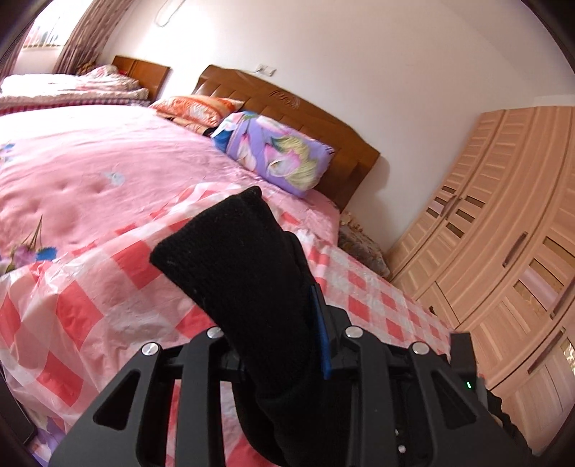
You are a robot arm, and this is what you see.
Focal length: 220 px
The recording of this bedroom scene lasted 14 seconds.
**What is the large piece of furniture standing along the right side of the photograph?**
It is a wardrobe with slatted panels in its doors.

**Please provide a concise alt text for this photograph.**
A black robotic gripper is positioned before a neatly made bed in a bedroom.

**From the camera, how far is the surface at (284, 120)? A rough figure will do.**
1.6 m

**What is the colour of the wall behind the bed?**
Off-white

**Distance, the point located at (276, 154) to the orange patterned pillow located at (197, 107)? A rough figure will do.**
0.7 m

**The orange patterned pillow located at (197, 107) is how far from the camera? A rough figure will do.**
1.2 m

**Would you say the wooden headboard located at (287, 107) lies more than 2 m from where the camera is?**
no

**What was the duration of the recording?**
The recording lasted 14 seconds.

